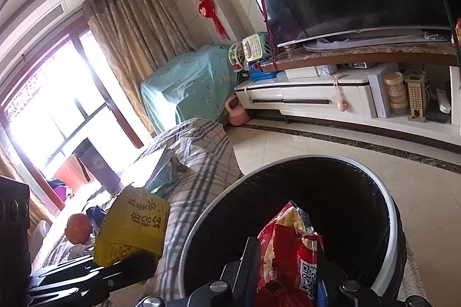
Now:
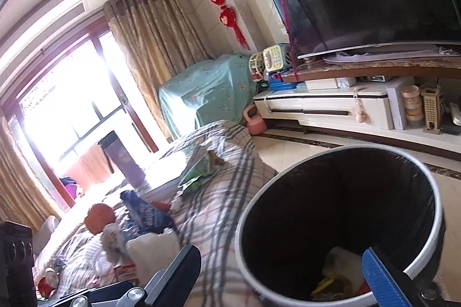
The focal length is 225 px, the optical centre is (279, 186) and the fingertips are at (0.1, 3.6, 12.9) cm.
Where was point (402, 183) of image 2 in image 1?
[363, 195]
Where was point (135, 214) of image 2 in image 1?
[98, 231]
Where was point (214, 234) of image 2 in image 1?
[167, 253]
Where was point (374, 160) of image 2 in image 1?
[331, 170]
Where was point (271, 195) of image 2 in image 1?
[221, 210]
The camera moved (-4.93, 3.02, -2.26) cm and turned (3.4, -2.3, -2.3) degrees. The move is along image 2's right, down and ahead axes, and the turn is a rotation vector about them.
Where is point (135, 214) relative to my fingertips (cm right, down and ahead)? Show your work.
Same point in image 1: (98, 231)
Lens distortion: too large to triangulate
Depth by eye: about 28.3 cm
Right of the camera: about -21.5 cm
Down from the camera: about 4.2 cm
Offset = (right, down, depth) - fingertips = (-21.5, 4.2, 28.3) - (0.1, 3.6, 12.9) = (-21.6, 0.6, 15.4) cm
Is that point where the fingertips would close? no
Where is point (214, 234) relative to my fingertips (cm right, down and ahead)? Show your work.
Same point in image 1: (167, 253)
Lens distortion: too large to triangulate
Depth by eye: about 25.9 cm
Right of the camera: about -7.8 cm
Down from the camera: about 5.9 cm
Offset = (right, down, depth) - fingertips = (-7.8, 5.9, 25.9) - (0.1, 3.6, 12.9) = (-7.9, 2.3, 13.0) cm
Is that point where the fingertips would close? no
